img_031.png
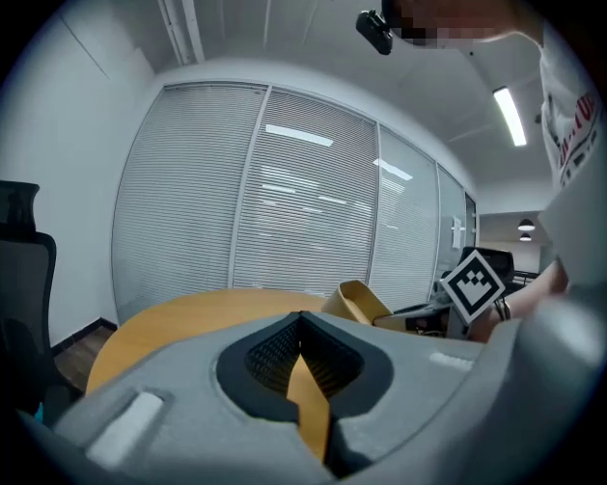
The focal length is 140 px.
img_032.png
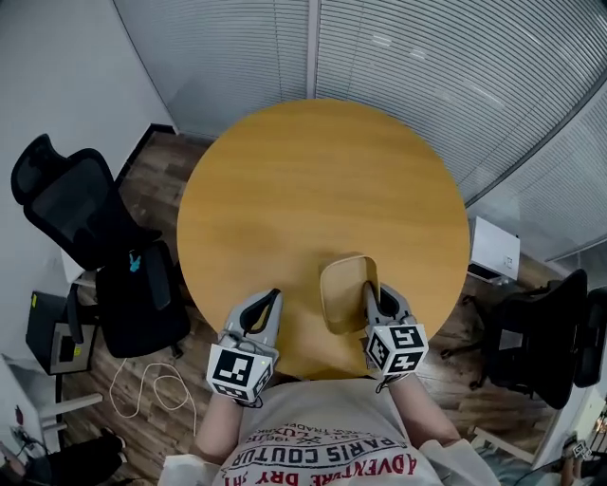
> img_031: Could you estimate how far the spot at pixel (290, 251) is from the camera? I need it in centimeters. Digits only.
101.9
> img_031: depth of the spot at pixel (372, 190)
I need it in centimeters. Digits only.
117.6
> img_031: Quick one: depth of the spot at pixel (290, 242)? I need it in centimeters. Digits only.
101.6
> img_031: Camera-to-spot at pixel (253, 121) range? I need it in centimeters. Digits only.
90.3
